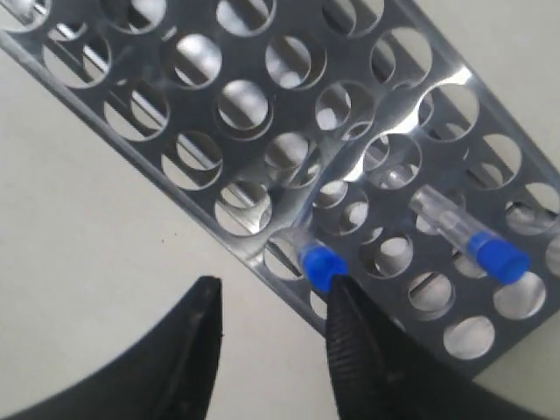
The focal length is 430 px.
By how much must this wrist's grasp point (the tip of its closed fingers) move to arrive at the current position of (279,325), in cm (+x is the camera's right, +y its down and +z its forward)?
(0.1, 5.0, 14.6)

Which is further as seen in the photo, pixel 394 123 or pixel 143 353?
pixel 394 123

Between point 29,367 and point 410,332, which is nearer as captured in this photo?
point 410,332

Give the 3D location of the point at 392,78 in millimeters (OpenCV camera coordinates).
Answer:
(41, -41, 156)

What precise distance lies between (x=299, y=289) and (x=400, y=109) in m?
0.08

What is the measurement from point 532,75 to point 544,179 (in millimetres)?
111

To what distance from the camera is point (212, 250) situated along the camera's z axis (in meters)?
0.25

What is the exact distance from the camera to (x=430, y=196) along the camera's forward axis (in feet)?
0.54

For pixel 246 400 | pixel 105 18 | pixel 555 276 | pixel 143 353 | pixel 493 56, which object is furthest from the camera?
pixel 246 400

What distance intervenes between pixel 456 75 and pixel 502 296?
0.298ft

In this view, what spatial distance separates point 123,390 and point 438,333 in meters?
0.14

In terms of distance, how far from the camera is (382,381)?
0.07 metres

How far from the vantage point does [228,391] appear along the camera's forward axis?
0.27m

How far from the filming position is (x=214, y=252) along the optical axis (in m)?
0.25

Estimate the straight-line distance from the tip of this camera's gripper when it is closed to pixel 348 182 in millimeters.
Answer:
61

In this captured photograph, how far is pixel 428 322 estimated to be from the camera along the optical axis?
0.17 meters

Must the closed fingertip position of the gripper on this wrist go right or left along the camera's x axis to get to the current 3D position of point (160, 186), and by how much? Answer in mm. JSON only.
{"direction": "left", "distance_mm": 42}

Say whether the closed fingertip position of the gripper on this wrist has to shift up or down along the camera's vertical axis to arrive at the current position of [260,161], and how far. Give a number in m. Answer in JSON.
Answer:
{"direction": "up", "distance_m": 0.043}

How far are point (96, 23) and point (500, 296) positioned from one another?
0.18 metres

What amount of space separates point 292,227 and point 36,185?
157mm

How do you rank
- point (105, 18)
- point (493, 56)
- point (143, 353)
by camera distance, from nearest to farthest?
point (143, 353), point (105, 18), point (493, 56)

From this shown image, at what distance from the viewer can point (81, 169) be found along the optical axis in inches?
9.33

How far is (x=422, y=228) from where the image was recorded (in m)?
0.17

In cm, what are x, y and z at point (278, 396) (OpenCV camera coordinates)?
(0.0, 13.1, 27.8)

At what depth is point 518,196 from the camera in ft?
0.54

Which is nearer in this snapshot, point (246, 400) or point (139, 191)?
point (139, 191)

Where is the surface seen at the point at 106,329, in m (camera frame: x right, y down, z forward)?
(-0.103, 0.082, 0.259)
